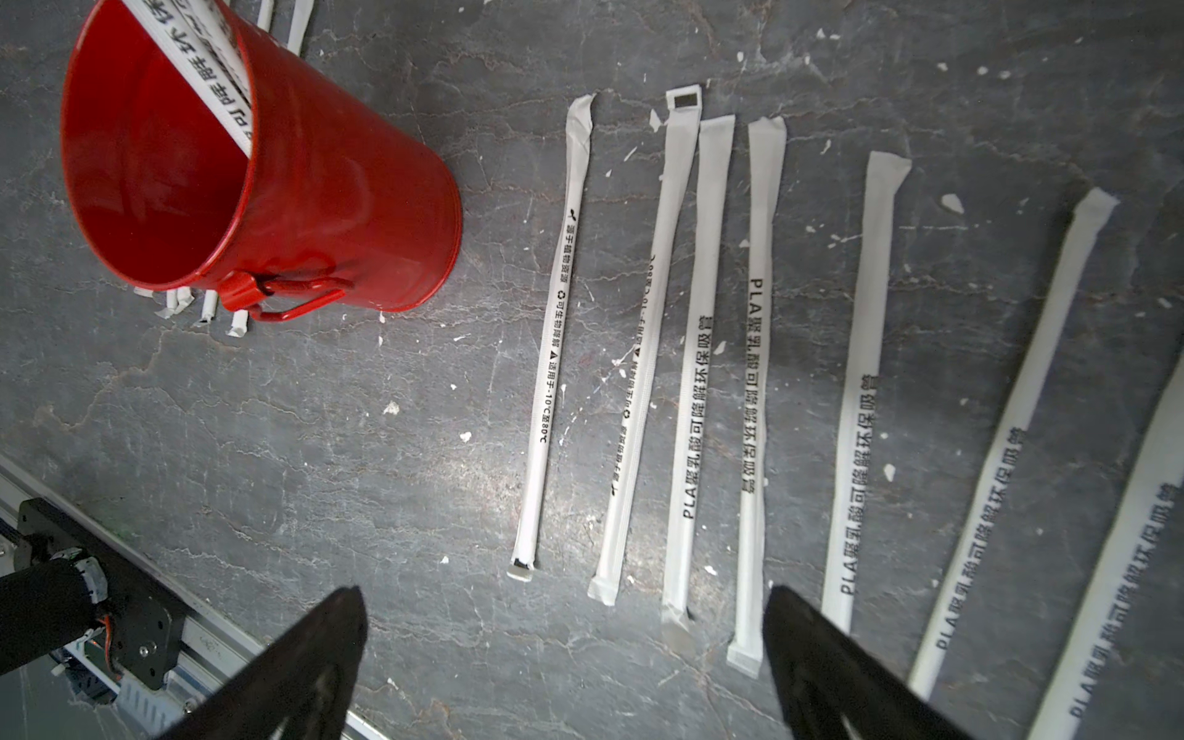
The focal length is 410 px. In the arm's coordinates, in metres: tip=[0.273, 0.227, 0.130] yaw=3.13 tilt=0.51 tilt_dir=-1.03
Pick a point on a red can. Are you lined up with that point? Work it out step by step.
Red can: pixel (327, 219)
Going straight down, the gripper lands at: (639, 472)
Error right in the image: about -0.104 m
Error up in the image: about 0.101 m
Image right, in the arm's axes = (cos(yaw), sin(yaw)) = (cos(3.13), sin(3.13)) = (-1.000, 0.012)
Image up, in the arm's axes = (-sin(yaw), cos(yaw)) = (-0.012, -1.000)
Move = error right * image right + error up * image up = -0.104 * (-1.000, 0.012) + 0.101 * (-0.012, -1.000) = (0.103, -0.102) m
New position = tip + move = (0.273, 0.227) + (0.103, -0.102) = (0.376, 0.125) m
Distance to move = sqrt(0.103^2 + (-0.102)^2) = 0.145 m
Lined up (within 0.02 m)? 0.145 >= 0.02, so no
